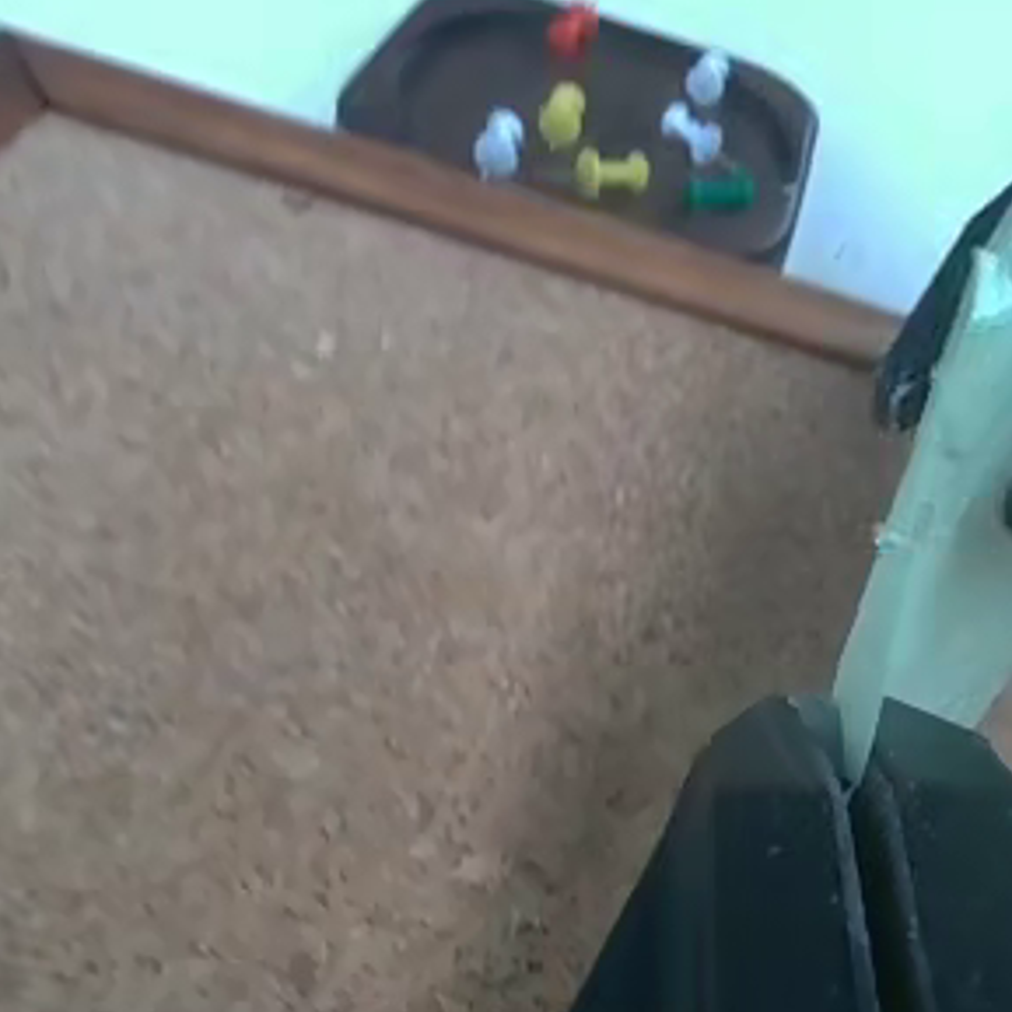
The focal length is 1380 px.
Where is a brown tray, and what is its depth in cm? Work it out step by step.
Pixel: (386, 106)
Opposite edges: (381, 43), (805, 174)
Size in the image = √((805 - 381)² + (174 - 43)²) = 444 px
Physical size ≈ 8.7 cm
Depth = focal length · physical size / size in the image = 1380 · 8.7 / 444 = 27.0 cm
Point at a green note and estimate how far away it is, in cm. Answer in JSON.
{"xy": [982, 453], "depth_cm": 10.9}
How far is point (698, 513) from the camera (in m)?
0.196
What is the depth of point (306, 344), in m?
0.200
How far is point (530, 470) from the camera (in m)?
0.193
